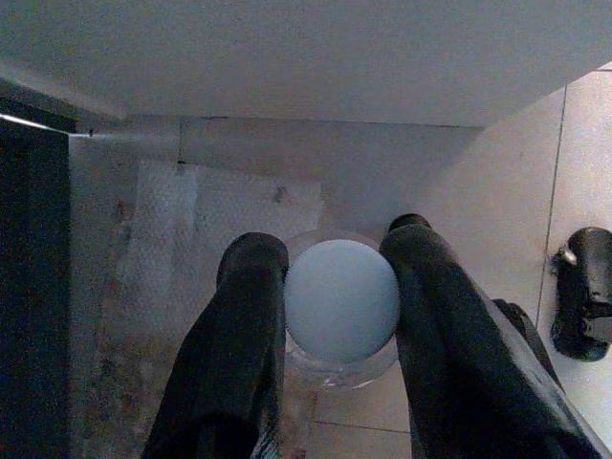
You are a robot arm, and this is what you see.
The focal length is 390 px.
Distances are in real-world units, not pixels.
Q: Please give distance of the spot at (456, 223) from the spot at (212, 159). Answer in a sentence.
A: The direct distance between the spot at (456, 223) and the spot at (212, 159) works out to 39.3 centimetres.
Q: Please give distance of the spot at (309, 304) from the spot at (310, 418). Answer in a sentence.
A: The direct distance between the spot at (309, 304) and the spot at (310, 418) works out to 63.6 centimetres.
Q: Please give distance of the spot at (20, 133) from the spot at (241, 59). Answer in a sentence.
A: The direct distance between the spot at (20, 133) and the spot at (241, 59) works out to 41.7 centimetres.
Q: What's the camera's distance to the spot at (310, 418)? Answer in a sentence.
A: Along the camera's viewing axis, the spot at (310, 418) is 65.0 centimetres out.
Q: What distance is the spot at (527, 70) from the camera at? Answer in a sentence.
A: The spot at (527, 70) appears at a camera distance of 34.1 centimetres.
